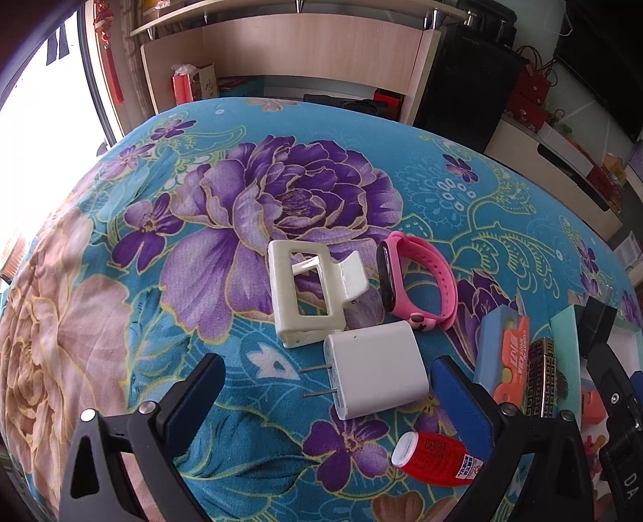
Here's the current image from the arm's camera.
quick q: the surface at (175, 324) farther from cam than the surface at (409, 173)?
no
What's nearer the camera in this picture, the surface at (399, 219) or the surface at (392, 450)? Answer in a sentence.
Of the surface at (399, 219) and the surface at (392, 450), the shallower in depth is the surface at (392, 450).
Let me know the depth of the clip located at (310, 297). (Unit: centimeters) Answer in a sentence.
The camera is separated from the clip located at (310, 297) by 14.5 cm.
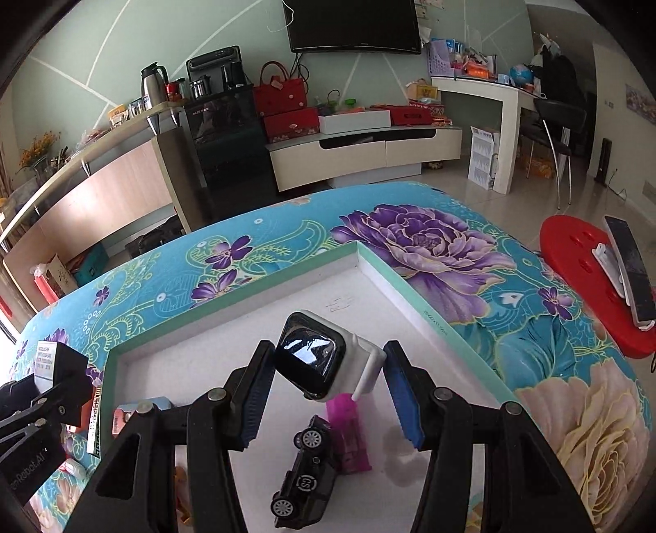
quick q: the tray located at (246, 328) farther from cam than the black screen located at (323, 361)?
yes
What's nearer the camera in this picture, the pink bar located at (348, 434) or the black toy car located at (306, 472)? Answer in a sentence.
Of the pink bar located at (348, 434) and the black toy car located at (306, 472), the shallower in depth is the black toy car.
Let me know the depth of the surface at (315, 233). (Unit: centimeters) Answer in a sentence.
The camera is separated from the surface at (315, 233) by 31.3 cm.
